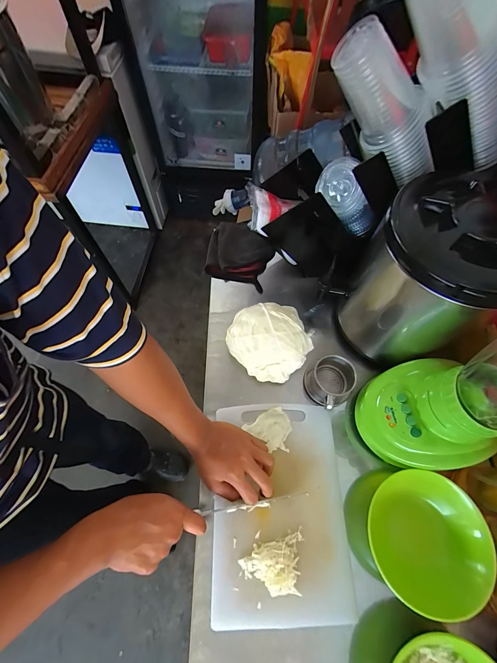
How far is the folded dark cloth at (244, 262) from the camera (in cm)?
67.7
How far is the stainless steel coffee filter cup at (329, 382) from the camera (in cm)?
53.2
